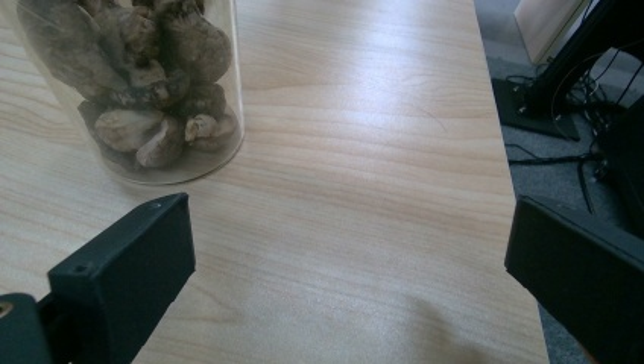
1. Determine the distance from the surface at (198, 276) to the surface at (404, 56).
179 mm
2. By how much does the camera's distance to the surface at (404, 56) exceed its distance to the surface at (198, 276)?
102 mm
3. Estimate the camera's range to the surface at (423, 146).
162 mm
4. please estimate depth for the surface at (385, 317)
109 mm
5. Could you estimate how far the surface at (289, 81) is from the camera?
182 mm
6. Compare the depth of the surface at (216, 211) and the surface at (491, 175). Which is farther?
The surface at (491, 175)
